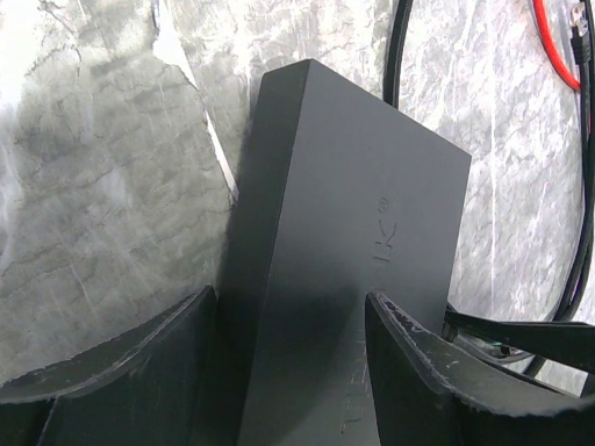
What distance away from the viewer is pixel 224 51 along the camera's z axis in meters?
0.158

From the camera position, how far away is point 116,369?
82mm

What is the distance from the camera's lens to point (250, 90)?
165 millimetres

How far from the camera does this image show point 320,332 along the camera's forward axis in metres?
0.147

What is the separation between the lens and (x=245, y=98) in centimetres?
16.4

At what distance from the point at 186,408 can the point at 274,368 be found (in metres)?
0.028

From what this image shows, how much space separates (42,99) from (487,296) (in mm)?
258

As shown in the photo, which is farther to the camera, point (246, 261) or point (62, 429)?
point (246, 261)

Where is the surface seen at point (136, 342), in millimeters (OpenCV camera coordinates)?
(-35, 26, 97)

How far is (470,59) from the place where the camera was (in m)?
0.265

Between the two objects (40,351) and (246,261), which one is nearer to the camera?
(40,351)

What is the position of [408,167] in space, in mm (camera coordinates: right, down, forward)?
(42, -21, 174)

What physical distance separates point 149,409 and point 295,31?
0.473ft

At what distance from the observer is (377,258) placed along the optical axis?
0.164m

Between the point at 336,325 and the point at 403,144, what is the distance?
0.072 m

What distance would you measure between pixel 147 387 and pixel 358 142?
103 mm

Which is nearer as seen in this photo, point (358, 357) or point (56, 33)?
point (56, 33)

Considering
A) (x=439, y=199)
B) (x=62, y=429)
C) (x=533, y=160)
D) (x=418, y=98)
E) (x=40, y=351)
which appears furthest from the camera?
(x=533, y=160)

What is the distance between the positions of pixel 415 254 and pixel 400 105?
0.082m

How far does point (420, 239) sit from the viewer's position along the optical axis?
18.0 cm

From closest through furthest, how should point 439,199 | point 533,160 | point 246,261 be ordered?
1. point 246,261
2. point 439,199
3. point 533,160

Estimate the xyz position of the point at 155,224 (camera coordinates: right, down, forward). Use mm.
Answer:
(-44, 1, 142)

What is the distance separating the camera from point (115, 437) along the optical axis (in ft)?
0.255
